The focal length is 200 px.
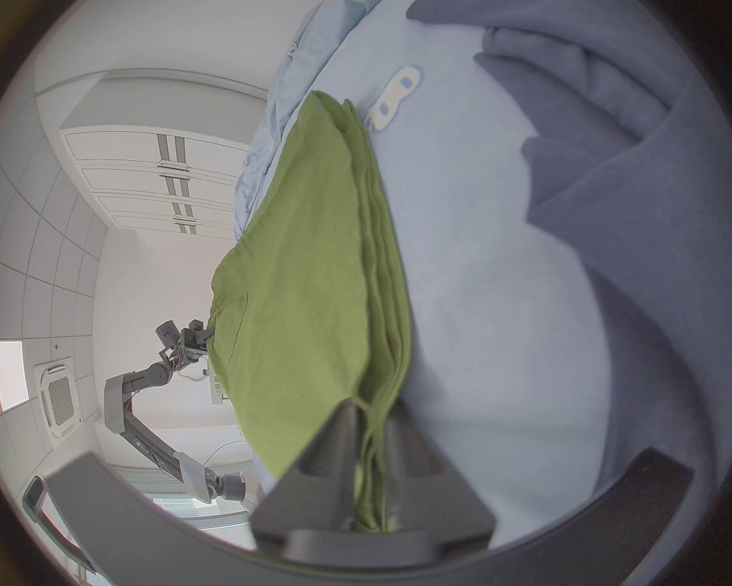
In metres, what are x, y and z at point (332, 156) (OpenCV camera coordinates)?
(-0.020, -0.082, 0.106)

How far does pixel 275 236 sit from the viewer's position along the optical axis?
174 millimetres

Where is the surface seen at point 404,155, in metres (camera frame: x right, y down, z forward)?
(0.017, -0.060, 0.078)

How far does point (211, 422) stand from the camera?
246.7cm

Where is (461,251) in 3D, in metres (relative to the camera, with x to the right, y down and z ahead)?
(0.030, -0.013, 0.060)

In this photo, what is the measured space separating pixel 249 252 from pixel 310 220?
0.160m

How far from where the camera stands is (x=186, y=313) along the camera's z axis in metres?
2.300

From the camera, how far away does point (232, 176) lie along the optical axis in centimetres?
115.4

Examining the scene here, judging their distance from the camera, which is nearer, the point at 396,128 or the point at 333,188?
the point at 396,128

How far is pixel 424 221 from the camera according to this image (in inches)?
2.79

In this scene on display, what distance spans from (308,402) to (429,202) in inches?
4.92

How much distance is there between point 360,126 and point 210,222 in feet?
7.709

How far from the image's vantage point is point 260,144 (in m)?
0.455

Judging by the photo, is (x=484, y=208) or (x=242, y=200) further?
(x=242, y=200)

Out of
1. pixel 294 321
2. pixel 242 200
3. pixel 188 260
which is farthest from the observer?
pixel 188 260

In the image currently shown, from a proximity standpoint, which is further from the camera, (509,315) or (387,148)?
(387,148)

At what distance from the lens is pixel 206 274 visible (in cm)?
228.1

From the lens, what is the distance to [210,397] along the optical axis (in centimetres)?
255.2

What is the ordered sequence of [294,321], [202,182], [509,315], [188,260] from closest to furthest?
[509,315], [294,321], [202,182], [188,260]

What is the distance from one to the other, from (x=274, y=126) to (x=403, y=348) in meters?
0.570

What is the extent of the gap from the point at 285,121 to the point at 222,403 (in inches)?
152.34

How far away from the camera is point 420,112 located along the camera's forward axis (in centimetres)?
7.0
